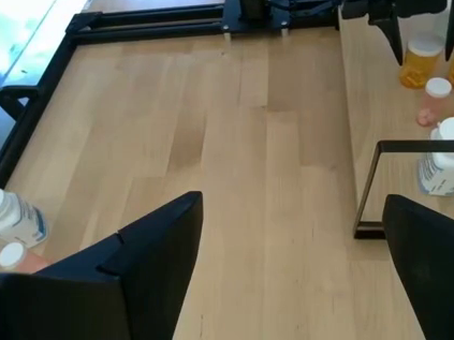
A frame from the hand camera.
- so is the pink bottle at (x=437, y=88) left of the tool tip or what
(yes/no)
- No
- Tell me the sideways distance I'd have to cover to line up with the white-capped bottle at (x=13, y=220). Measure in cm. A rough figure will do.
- Around 30 cm left.
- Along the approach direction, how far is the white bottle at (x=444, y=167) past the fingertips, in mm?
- 218 mm ahead.
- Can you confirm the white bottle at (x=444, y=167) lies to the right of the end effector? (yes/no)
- Yes
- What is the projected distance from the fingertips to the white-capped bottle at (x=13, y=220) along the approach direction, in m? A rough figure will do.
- 0.25 m ahead.
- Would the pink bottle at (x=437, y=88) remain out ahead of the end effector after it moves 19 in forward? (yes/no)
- No
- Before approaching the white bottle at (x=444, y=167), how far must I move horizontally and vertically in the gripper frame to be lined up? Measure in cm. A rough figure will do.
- It's 17 cm right and 8 cm down.
